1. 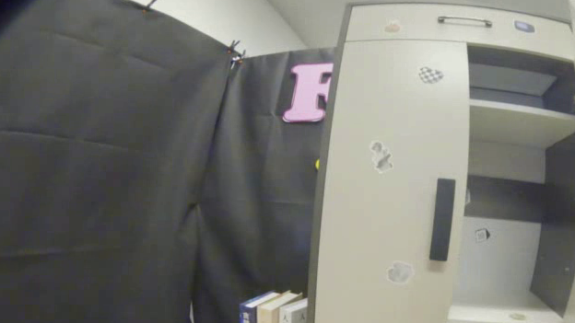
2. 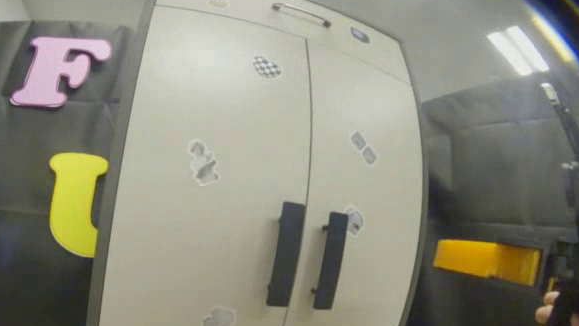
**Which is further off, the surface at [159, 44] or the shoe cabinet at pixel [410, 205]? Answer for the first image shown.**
surface at [159, 44]

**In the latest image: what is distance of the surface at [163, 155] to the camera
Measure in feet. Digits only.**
1.3

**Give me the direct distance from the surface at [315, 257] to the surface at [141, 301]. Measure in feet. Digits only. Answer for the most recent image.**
0.9

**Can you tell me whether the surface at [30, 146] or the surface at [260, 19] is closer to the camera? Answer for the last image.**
surface at [260, 19]

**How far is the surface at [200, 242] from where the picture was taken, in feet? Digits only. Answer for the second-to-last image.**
4.4

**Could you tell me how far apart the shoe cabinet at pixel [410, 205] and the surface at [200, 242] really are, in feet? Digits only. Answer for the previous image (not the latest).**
3.7

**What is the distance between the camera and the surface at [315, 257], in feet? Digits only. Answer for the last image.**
1.6

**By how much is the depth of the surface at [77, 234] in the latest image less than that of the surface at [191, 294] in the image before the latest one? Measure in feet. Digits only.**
1.7

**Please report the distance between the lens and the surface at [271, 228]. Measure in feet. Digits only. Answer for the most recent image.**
1.5

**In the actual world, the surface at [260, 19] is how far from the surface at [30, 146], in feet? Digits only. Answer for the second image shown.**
2.6

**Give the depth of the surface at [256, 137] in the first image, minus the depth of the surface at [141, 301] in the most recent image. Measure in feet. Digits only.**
3.4

